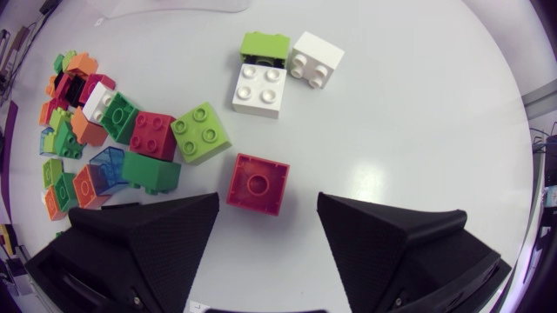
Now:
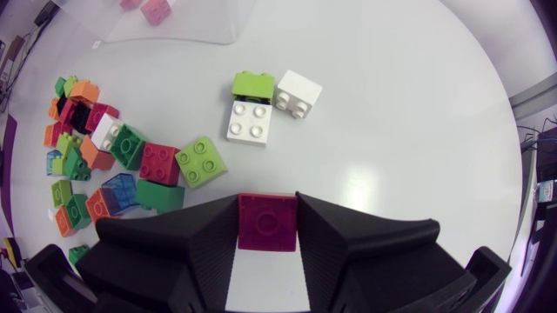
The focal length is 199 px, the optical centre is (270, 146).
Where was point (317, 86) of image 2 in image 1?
[338, 50]
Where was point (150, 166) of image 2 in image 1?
[142, 137]
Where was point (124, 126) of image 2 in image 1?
[118, 95]
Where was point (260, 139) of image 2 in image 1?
[272, 106]
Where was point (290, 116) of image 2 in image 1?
[306, 86]
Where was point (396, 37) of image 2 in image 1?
[414, 19]
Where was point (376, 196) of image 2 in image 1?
[401, 181]
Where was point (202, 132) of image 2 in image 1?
[204, 100]
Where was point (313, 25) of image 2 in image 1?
out of view
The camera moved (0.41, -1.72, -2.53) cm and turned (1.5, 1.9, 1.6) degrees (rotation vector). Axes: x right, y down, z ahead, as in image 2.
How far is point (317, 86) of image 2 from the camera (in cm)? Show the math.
In image 1: (338, 50)
Lens distortion: too large to triangulate
Depth by eye ≈ 14.8 cm
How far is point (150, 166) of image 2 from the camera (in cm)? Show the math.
In image 1: (142, 137)
Lens distortion: too large to triangulate
Depth by eye ≈ 14.4 cm
